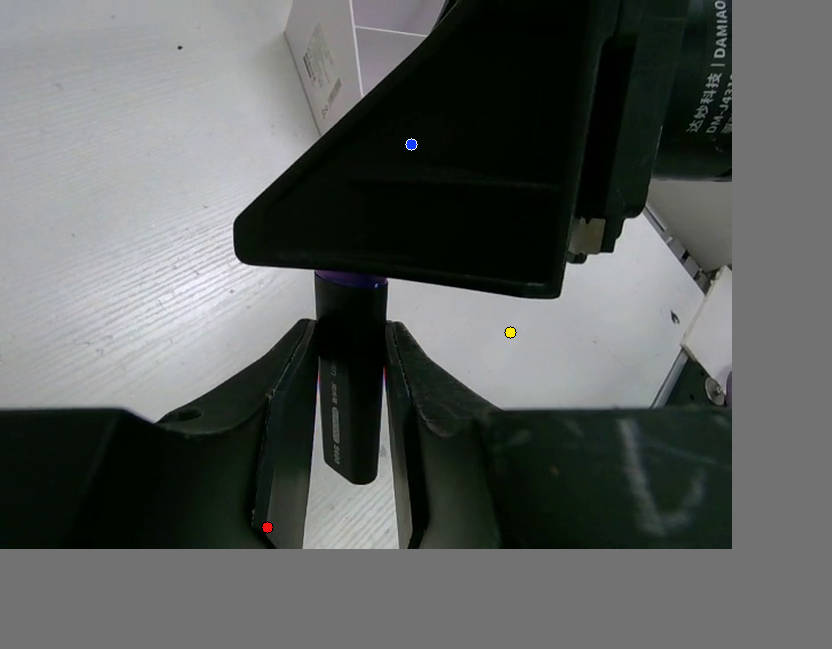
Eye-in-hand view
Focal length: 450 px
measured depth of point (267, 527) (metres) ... 0.075
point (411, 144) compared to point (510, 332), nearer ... point (411, 144)
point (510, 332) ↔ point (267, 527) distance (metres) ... 0.348
